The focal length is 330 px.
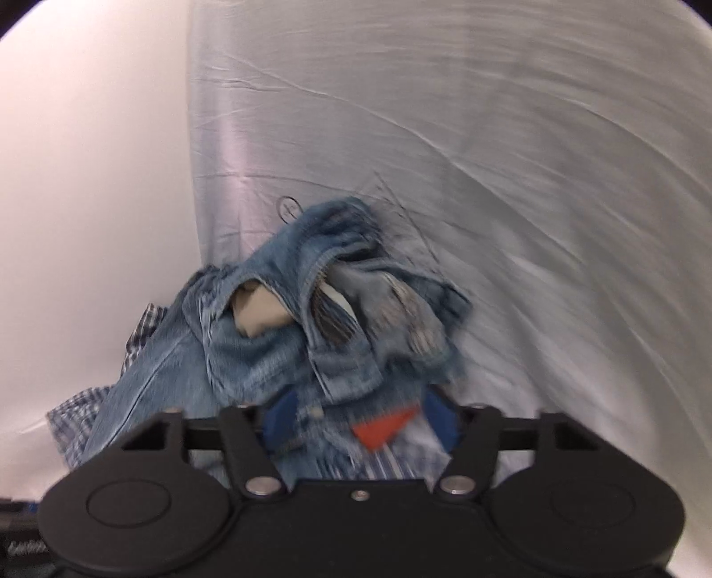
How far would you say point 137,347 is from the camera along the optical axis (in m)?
0.233

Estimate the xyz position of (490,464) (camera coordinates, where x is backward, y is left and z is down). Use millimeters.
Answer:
(-62, -27, 33)

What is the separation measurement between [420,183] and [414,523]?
7.05 inches

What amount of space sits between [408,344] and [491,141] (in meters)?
0.124

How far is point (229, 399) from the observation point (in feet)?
0.602

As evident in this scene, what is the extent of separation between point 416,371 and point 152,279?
0.799 ft

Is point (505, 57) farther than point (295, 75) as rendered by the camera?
No

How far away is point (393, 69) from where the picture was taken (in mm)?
151

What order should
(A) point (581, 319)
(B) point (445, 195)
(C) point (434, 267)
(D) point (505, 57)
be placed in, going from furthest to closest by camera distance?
(C) point (434, 267) → (B) point (445, 195) → (A) point (581, 319) → (D) point (505, 57)

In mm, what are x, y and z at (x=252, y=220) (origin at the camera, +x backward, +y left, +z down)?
(-297, 106, -84)

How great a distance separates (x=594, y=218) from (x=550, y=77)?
0.064 meters

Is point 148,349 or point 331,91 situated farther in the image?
point 148,349

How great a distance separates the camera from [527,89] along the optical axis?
0.351ft

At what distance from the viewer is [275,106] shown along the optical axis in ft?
0.756

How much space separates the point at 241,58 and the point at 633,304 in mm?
335

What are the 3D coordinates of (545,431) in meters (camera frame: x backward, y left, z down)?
(-0.073, -0.048, 0.032)

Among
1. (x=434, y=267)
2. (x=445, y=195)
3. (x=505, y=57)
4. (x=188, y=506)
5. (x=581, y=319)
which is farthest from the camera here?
(x=434, y=267)

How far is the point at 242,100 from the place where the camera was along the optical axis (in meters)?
0.240

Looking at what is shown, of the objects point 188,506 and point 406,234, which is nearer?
point 188,506

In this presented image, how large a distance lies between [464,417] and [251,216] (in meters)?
0.273

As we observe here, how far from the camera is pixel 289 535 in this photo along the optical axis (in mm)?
43

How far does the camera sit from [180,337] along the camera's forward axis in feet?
0.771

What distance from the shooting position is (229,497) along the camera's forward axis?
0.051 metres
